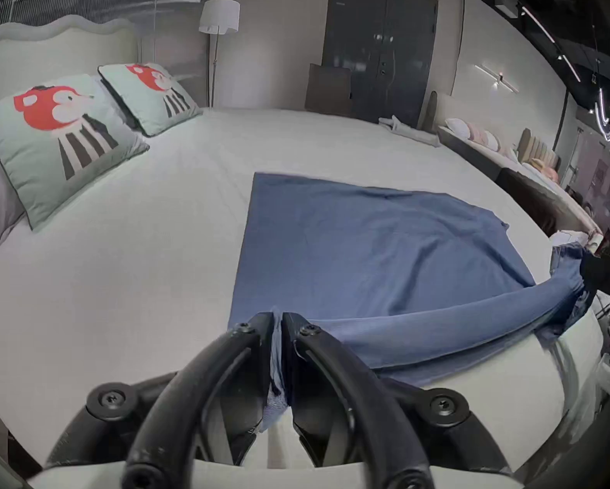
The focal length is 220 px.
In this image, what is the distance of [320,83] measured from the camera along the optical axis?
4.973ft

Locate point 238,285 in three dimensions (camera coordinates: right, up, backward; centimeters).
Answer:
(-7.4, -4.8, -24.0)

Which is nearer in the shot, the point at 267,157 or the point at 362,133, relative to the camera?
the point at 267,157

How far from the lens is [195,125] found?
716mm

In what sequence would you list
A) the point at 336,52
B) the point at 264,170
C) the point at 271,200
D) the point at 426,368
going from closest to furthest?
the point at 426,368 < the point at 271,200 < the point at 264,170 < the point at 336,52

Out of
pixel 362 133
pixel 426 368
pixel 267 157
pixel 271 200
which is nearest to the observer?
pixel 426 368

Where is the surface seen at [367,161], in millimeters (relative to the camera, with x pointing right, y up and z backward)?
(188, 238, -596)

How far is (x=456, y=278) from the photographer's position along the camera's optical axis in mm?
287

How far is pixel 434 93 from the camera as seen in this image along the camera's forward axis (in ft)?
6.99

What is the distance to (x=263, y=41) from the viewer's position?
5.672 feet

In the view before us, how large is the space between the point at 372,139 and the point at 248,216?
712 mm

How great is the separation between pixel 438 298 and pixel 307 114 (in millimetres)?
1105

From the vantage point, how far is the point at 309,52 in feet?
6.19

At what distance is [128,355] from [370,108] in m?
3.10

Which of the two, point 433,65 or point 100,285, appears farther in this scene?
point 433,65

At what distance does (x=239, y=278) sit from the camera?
0.25 meters

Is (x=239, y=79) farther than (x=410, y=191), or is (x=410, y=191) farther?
(x=239, y=79)

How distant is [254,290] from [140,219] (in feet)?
0.77

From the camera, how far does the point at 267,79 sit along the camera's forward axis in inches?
80.64

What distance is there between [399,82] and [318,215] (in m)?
2.96

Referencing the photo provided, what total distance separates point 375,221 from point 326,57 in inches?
104.62

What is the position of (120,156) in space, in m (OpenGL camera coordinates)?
(-0.476, 0.217, -0.399)

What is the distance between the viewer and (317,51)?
1886 millimetres
